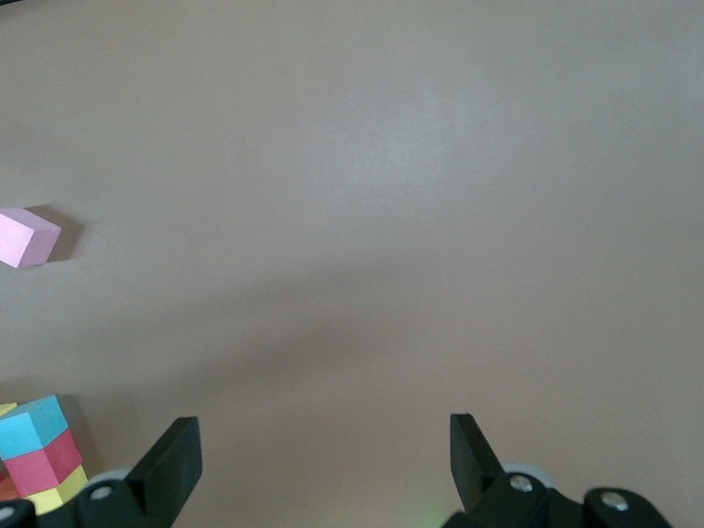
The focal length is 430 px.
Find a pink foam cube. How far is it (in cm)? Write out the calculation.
Pixel: (28, 237)
Edges: (30, 212), (30, 265)
Apparent span = 265 - 212 = 53 px
Physical span ~ 7.6 cm
Depth = focal length * physical span / apparent span = 430 * 7.6 / 53 = 61.7 cm
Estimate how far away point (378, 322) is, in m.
0.65
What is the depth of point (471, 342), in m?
0.66
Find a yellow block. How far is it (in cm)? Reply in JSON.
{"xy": [50, 499], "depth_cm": 62.2}
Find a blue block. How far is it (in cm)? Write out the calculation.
Pixel: (33, 424)
Edges: (22, 405), (36, 448)
Apparent span = sqrt((36 - 22)**2 + (448 - 405)**2) = 45 px
Physical span ~ 6.9 cm
Depth = focal length * physical span / apparent span = 430 * 6.9 / 45 = 65.9 cm
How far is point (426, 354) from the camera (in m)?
0.66
